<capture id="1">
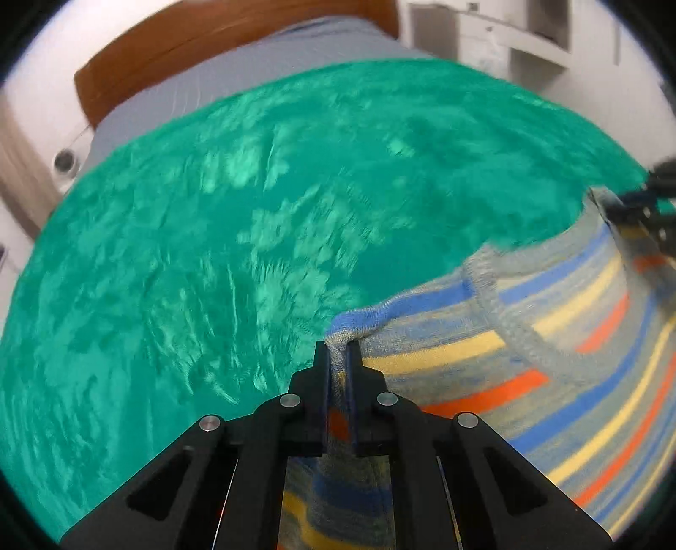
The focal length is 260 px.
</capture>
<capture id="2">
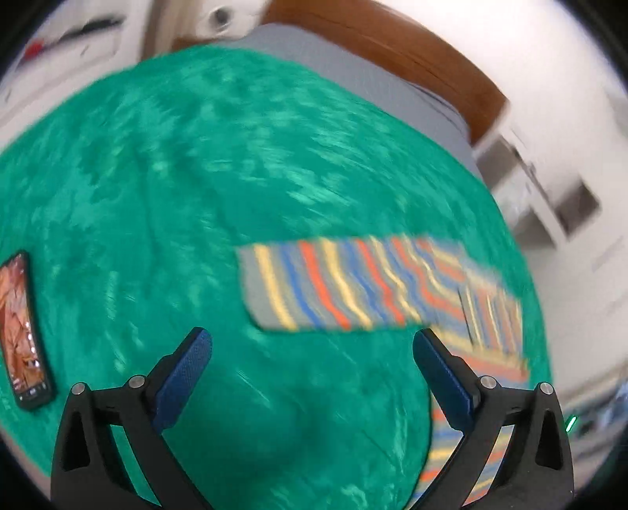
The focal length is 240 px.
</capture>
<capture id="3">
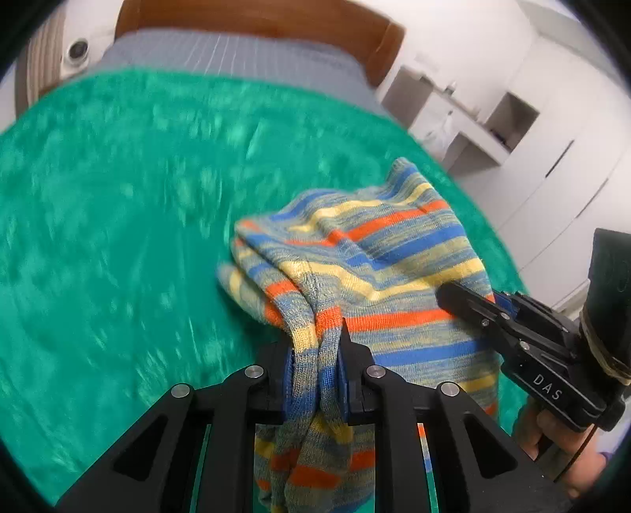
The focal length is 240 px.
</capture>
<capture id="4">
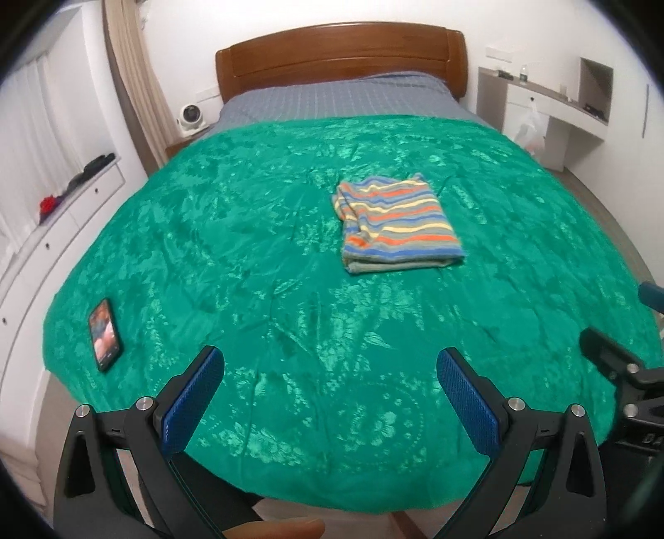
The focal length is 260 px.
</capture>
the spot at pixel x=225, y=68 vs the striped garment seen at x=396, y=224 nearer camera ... striped garment seen at x=396, y=224
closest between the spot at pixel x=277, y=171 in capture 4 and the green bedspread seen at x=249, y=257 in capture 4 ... green bedspread seen at x=249, y=257 in capture 4
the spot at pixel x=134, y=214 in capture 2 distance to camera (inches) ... 8.3
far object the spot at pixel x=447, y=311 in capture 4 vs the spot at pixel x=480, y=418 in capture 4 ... spot at pixel x=447, y=311 in capture 4
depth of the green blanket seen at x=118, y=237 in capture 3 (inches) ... 7.6
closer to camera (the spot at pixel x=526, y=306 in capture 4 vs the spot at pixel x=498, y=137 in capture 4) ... spot at pixel x=526, y=306 in capture 4
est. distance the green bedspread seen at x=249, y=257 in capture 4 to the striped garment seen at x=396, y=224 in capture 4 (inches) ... 9.7
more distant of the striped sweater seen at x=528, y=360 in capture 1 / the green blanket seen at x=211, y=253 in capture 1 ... green blanket
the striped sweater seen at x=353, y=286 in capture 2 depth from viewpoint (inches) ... 10.9
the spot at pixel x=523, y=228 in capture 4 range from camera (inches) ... 15.1
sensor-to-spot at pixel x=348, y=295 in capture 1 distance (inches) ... 5.4
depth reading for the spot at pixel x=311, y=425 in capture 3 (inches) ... 3.7
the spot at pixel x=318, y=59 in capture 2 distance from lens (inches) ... 35.3
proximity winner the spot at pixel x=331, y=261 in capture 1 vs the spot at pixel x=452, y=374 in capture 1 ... spot at pixel x=452, y=374 in capture 1
